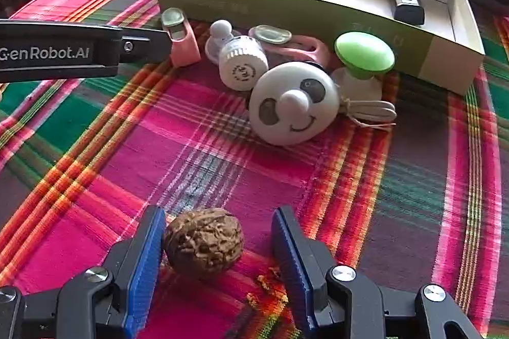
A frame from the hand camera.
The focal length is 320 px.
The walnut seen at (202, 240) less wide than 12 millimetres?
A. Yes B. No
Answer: B
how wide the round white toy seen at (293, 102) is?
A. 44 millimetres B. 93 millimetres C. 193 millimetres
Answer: A
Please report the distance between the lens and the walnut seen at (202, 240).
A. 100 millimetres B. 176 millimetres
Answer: A
